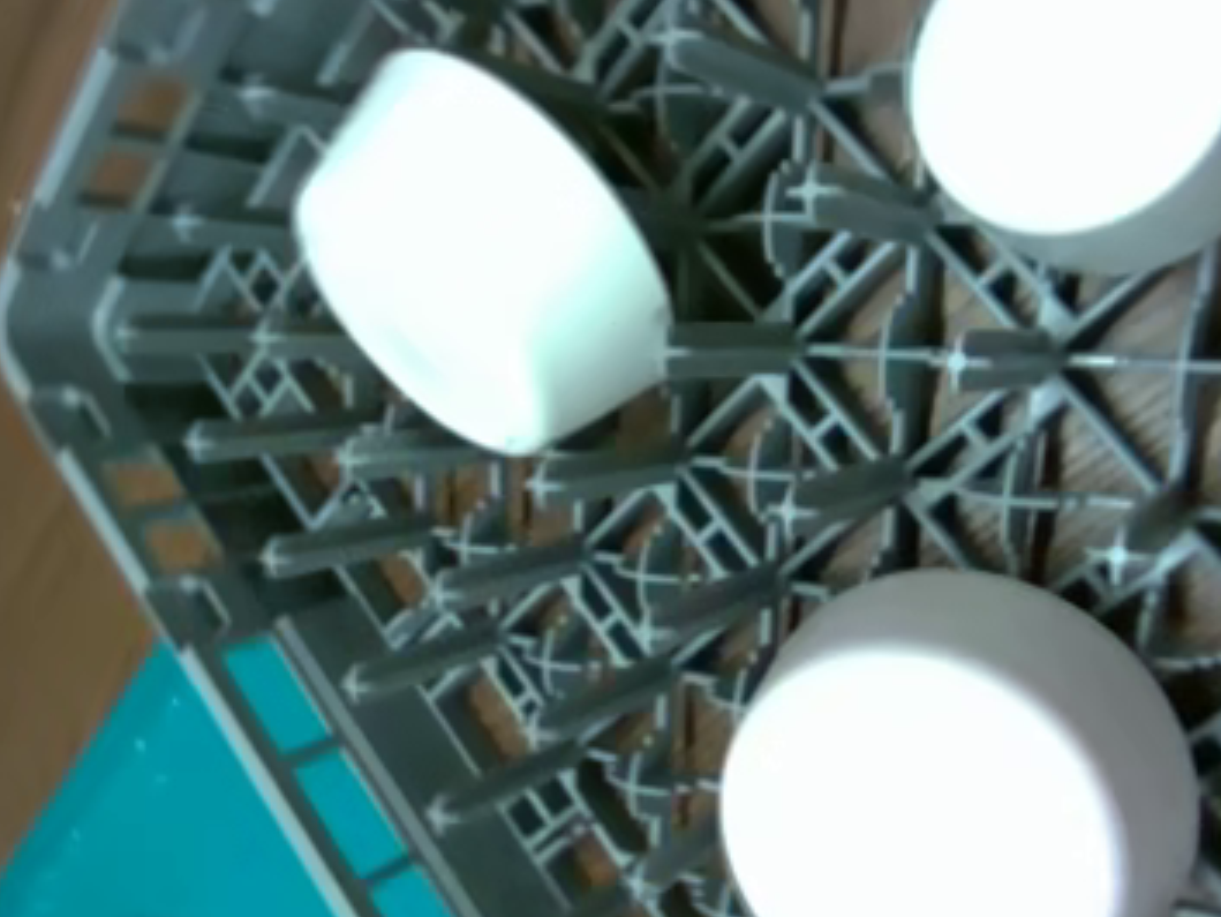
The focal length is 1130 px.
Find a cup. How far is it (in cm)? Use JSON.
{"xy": [956, 773], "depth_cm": 25.7}
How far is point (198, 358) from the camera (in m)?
0.49
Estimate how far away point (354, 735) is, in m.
0.42
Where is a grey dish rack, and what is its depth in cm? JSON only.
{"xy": [932, 406], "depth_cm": 32.6}
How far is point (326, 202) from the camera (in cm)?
30.2
